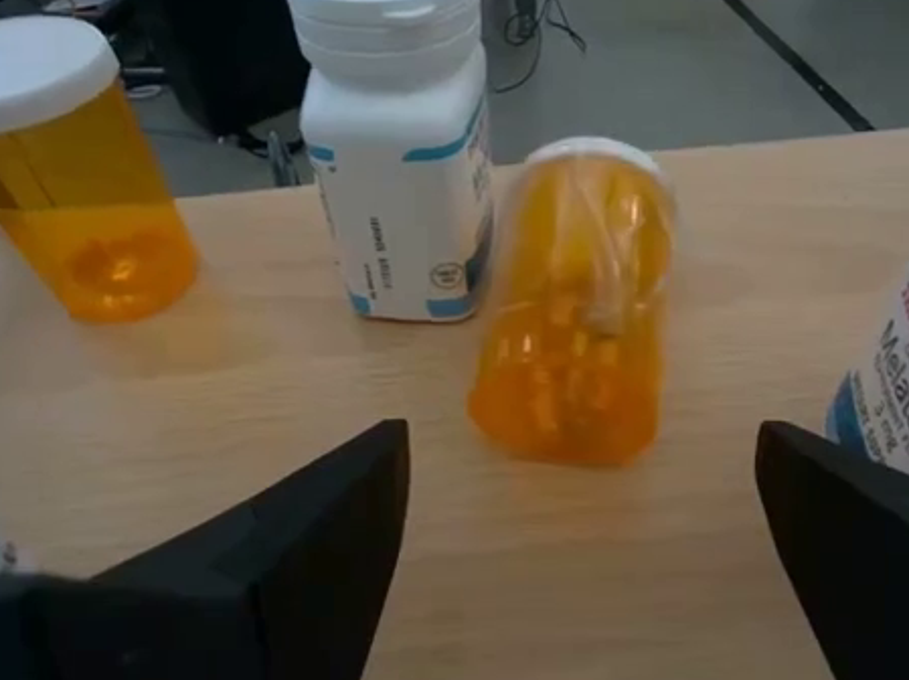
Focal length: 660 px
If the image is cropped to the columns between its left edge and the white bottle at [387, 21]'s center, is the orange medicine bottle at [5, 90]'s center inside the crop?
yes
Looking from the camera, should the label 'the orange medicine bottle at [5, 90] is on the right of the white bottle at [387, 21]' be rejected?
yes
